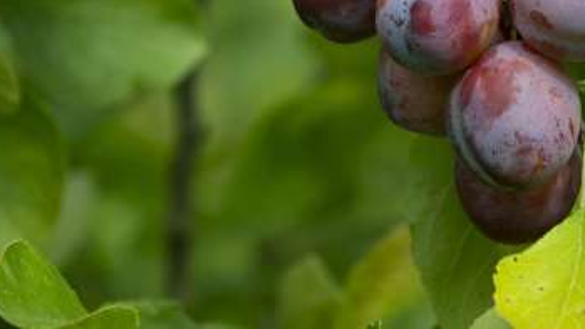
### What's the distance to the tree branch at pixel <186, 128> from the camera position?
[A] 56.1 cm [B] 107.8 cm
[B] 107.8 cm

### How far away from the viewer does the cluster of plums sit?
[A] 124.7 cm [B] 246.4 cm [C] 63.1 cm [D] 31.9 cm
[C] 63.1 cm

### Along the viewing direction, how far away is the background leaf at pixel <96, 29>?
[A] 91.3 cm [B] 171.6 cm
[A] 91.3 cm

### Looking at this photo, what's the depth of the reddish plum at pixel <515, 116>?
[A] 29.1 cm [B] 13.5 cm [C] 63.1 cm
[C] 63.1 cm

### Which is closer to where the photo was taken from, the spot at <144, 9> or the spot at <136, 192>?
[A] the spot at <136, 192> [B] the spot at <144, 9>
[B] the spot at <144, 9>

